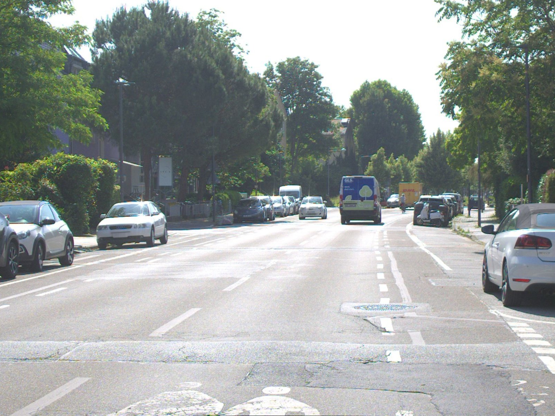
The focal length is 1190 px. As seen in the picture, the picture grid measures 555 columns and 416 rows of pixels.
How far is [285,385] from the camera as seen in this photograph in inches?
361

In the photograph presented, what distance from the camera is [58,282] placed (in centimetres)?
2111

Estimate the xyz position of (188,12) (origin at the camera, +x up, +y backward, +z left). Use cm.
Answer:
(1127, -6885, 516)

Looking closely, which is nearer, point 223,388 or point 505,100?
point 223,388

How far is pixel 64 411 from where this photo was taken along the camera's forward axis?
812 cm

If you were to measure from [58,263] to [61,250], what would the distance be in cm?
193

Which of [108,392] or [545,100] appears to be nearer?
[108,392]

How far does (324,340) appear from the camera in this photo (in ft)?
40.0

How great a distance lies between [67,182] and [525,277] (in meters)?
34.5

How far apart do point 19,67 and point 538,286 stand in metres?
24.5

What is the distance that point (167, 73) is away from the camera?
6547 cm

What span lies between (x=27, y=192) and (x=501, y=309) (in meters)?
27.1

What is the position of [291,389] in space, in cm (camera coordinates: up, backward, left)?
(-137, -904, -11)

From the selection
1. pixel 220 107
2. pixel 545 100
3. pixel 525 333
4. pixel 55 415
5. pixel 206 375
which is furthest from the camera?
pixel 220 107

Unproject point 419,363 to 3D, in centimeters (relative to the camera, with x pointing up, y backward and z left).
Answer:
(-138, -1063, -127)

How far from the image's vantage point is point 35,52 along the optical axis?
125 ft

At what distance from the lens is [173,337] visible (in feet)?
40.6

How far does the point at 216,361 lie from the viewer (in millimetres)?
10661

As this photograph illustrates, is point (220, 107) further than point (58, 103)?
Yes

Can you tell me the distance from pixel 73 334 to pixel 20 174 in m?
36.3

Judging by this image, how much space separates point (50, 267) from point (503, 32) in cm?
1881

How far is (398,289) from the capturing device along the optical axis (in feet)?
62.3

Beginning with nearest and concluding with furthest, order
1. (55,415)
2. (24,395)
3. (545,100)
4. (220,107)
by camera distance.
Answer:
1. (55,415)
2. (24,395)
3. (545,100)
4. (220,107)
